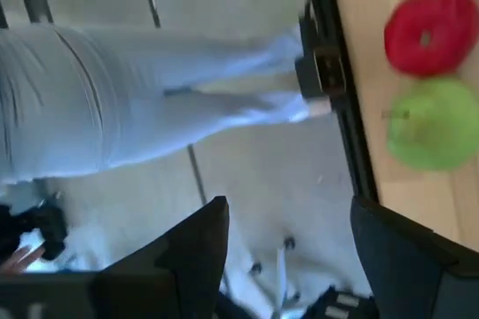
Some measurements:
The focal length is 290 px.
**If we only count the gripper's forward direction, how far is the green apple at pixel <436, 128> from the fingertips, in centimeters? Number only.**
9.7

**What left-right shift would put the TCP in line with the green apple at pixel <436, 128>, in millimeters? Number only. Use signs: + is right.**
107

